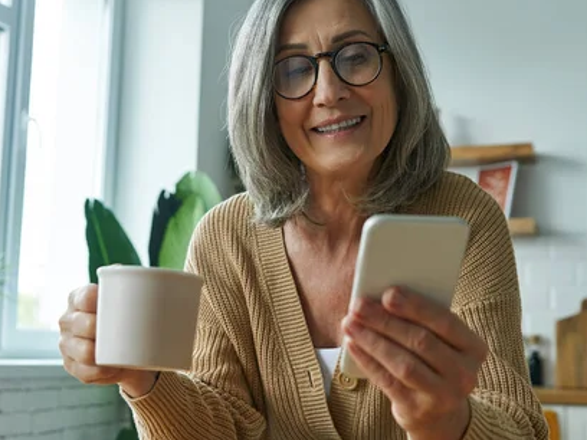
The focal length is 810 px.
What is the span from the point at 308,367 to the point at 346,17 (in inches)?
23.0

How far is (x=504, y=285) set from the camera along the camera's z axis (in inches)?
46.5

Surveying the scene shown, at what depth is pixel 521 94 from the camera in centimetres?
392

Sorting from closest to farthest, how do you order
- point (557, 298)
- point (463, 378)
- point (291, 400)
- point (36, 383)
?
1. point (463, 378)
2. point (291, 400)
3. point (36, 383)
4. point (557, 298)

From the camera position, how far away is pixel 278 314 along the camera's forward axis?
1354mm

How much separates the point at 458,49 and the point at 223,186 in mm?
1330

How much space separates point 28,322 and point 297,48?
2032 millimetres

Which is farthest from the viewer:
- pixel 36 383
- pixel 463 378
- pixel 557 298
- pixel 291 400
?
pixel 557 298

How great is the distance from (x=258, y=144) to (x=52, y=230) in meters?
2.09

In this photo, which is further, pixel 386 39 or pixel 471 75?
pixel 471 75

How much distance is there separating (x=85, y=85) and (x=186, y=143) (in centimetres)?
52

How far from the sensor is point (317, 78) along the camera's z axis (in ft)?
4.40

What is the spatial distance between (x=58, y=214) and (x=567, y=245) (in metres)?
2.26

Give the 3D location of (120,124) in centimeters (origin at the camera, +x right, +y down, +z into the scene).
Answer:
(-80, -44, 372)

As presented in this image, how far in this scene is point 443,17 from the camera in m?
4.09

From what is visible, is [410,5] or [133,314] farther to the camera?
[410,5]

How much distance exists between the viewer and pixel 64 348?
94 centimetres

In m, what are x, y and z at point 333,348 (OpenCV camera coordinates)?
(0.06, 0.21, 1.33)

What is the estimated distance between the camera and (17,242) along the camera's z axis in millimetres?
2860

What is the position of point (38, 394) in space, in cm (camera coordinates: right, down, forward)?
(-84, 57, 261)

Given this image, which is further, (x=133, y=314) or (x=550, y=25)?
(x=550, y=25)

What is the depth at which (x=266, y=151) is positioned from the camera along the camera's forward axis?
1452 mm

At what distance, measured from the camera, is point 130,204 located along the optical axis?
12.0 feet
